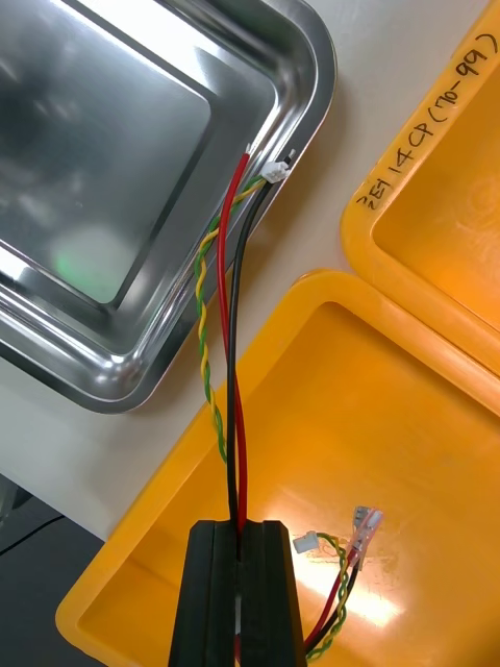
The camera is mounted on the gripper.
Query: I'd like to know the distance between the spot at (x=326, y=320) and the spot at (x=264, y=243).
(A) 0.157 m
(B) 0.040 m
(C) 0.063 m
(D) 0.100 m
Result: (C) 0.063 m
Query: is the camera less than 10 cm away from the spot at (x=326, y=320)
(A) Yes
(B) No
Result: (B) No
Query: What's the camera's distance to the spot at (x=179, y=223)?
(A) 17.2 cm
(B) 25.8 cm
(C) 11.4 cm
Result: (B) 25.8 cm
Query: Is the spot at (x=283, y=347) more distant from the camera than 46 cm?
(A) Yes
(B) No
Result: (B) No
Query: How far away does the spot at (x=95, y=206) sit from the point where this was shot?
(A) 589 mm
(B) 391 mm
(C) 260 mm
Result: (C) 260 mm
